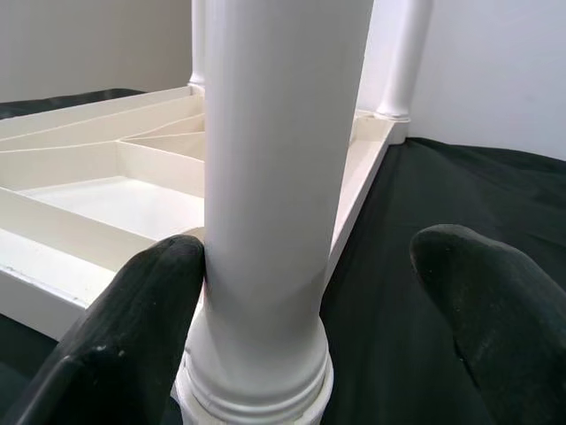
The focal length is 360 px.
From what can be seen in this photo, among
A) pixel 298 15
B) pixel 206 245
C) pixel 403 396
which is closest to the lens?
pixel 298 15

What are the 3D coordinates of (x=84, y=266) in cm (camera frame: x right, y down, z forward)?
(-8.5, 2.6, 15.4)

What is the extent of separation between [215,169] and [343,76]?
35 millimetres

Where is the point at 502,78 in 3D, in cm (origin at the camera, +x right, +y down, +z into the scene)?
(28.6, -16.6, 46.4)

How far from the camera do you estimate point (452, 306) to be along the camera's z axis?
0.08m

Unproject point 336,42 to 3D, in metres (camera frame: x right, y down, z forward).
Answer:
(0.011, -0.033, 0.072)

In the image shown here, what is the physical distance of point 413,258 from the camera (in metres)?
0.10

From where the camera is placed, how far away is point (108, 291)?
0.06 m

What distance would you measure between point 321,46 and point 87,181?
0.26 m

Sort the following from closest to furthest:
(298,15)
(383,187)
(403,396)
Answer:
(298,15), (403,396), (383,187)

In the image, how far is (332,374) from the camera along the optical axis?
109mm

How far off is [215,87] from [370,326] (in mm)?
130

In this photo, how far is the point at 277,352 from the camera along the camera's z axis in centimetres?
9.2

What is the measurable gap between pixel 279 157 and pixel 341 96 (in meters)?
0.02

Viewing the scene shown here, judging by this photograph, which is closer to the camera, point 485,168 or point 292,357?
point 292,357

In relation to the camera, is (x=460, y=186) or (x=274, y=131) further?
(x=460, y=186)

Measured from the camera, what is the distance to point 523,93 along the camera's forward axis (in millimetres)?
461

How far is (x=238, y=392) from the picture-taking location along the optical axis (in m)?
0.09

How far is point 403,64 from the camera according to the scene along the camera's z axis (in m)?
0.48

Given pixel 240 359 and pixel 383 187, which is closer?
pixel 240 359

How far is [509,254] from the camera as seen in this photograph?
0.07 meters

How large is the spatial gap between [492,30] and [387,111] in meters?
0.15

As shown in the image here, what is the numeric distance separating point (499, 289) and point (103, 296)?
2.88 inches
